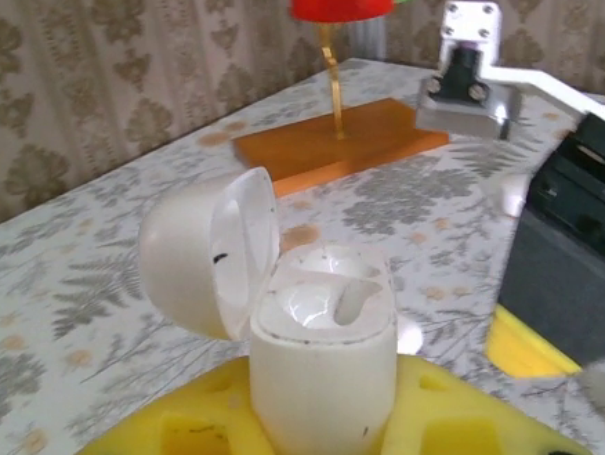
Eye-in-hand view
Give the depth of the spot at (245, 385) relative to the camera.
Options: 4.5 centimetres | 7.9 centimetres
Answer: 7.9 centimetres
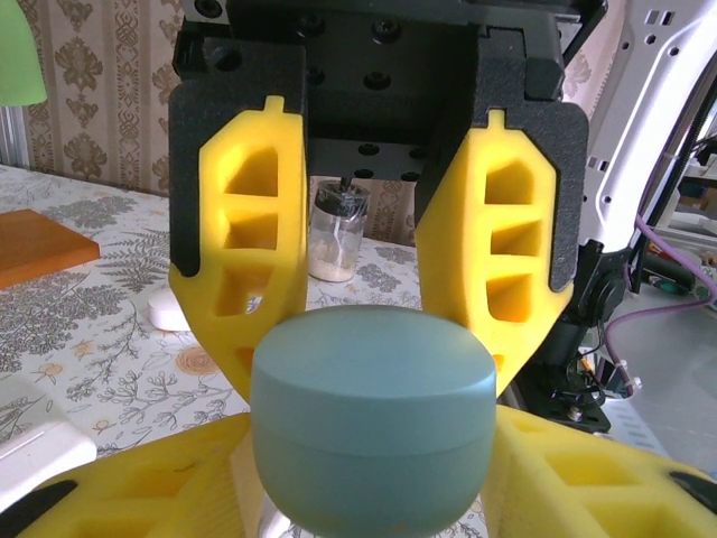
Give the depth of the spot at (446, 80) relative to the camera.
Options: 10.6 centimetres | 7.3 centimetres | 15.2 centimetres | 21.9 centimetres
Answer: 10.6 centimetres
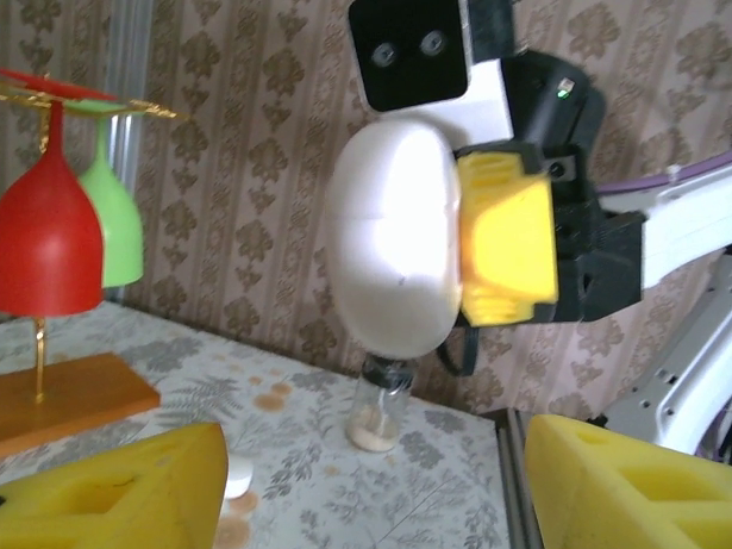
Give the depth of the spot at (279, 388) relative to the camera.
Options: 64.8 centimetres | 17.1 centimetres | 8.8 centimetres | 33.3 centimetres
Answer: 64.8 centimetres
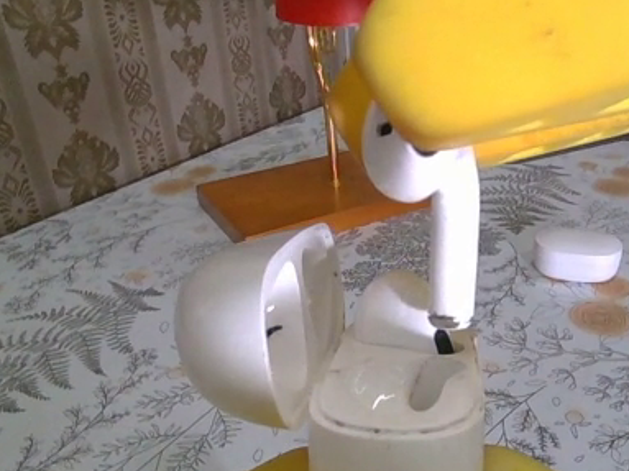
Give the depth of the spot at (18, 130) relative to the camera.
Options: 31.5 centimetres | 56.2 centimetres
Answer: 56.2 centimetres
